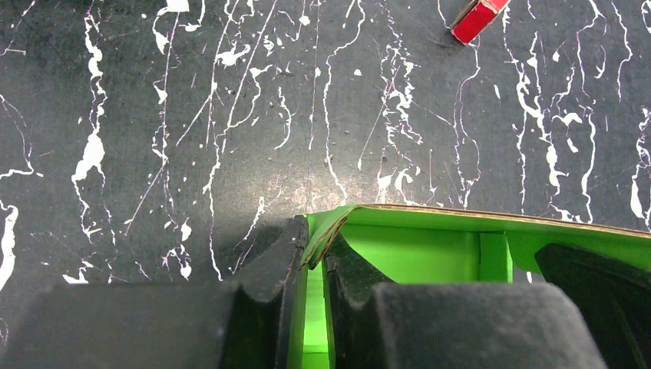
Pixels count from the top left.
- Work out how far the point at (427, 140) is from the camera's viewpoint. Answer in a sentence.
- The point at (427, 140) has a depth from the camera of 22.1 cm.
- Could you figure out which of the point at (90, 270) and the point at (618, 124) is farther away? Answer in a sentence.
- As for the point at (90, 270) and the point at (618, 124), the farther away is the point at (618, 124).
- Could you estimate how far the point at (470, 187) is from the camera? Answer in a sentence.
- The range from the camera to the point at (470, 187) is 22.3 cm.
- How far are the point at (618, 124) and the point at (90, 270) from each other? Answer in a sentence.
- The straight-line distance between the point at (618, 124) and the point at (90, 270) is 37.0 cm.
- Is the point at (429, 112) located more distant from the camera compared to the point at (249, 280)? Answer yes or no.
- Yes
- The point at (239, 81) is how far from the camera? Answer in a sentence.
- The picture puts the point at (239, 81) at a depth of 20.6 cm.
